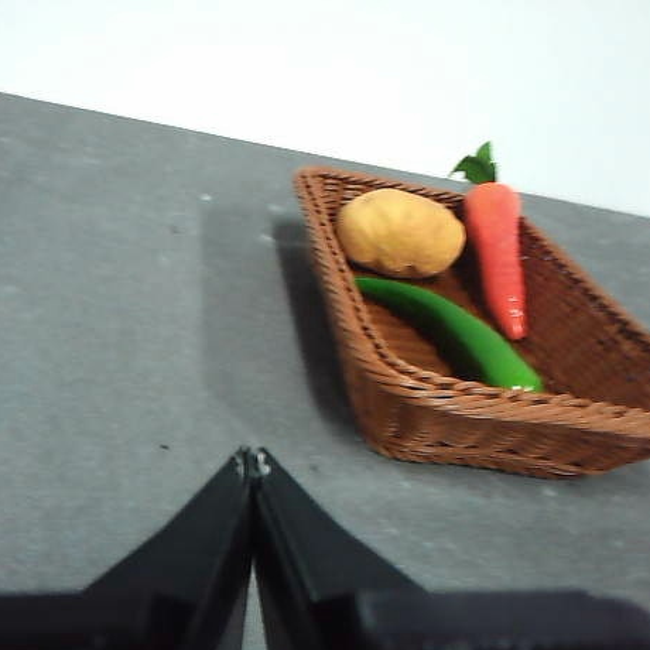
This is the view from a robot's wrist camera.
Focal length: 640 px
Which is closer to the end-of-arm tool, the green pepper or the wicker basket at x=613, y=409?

the wicker basket

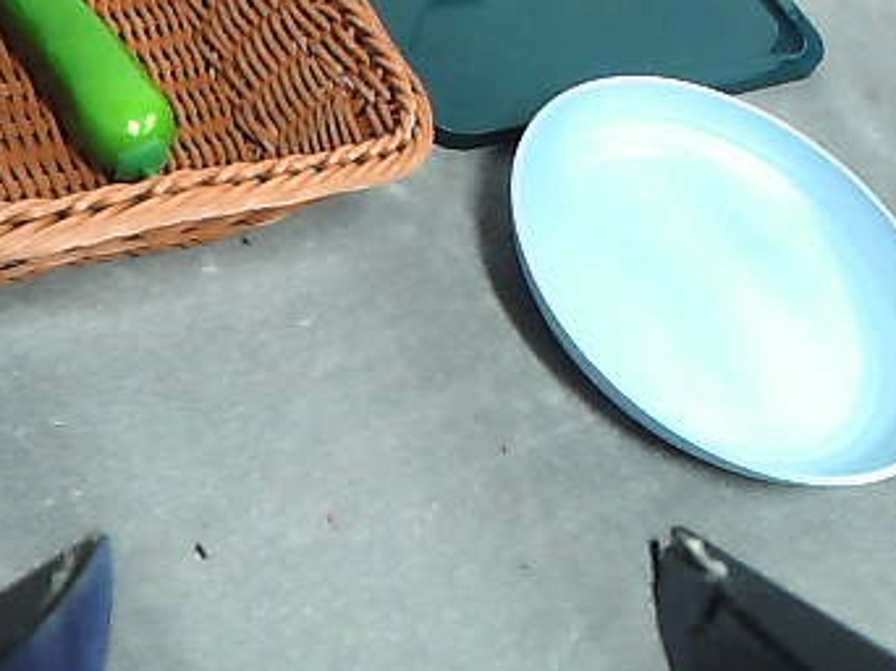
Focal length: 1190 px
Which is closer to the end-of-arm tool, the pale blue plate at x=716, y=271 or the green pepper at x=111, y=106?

the green pepper

